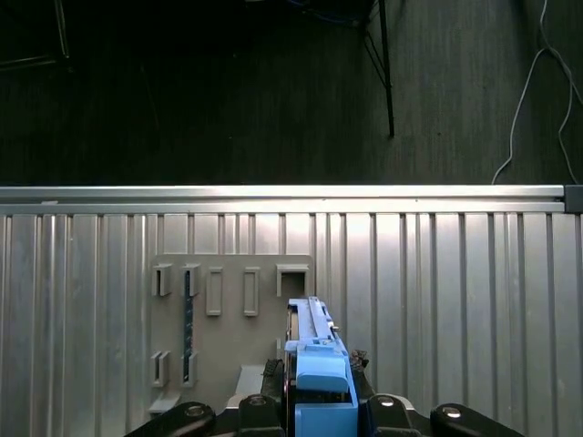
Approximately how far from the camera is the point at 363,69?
126.9 centimetres

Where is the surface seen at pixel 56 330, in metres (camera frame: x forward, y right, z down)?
(0.459, -0.302, 0.138)

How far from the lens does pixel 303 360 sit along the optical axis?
13.0 cm

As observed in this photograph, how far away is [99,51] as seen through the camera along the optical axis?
1296mm

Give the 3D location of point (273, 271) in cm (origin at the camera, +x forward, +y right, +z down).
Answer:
(45.7, -2.2, 6.2)

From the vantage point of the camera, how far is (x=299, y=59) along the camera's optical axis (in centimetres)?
127.6

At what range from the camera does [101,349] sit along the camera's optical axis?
45.9cm

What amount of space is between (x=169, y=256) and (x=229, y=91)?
970 mm

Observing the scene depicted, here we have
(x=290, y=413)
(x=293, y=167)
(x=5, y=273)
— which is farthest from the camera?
(x=293, y=167)

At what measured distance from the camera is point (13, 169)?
1272 mm

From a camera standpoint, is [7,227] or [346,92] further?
[346,92]

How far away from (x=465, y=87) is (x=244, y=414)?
1.424 m

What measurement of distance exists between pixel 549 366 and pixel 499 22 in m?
1.284

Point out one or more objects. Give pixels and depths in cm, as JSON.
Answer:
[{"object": "disk", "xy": [320, 364], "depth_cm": 12.8}]

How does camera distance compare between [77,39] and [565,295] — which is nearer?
[565,295]

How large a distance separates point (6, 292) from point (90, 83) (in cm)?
108.0

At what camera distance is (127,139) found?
1.279 metres

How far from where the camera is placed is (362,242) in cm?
47.0
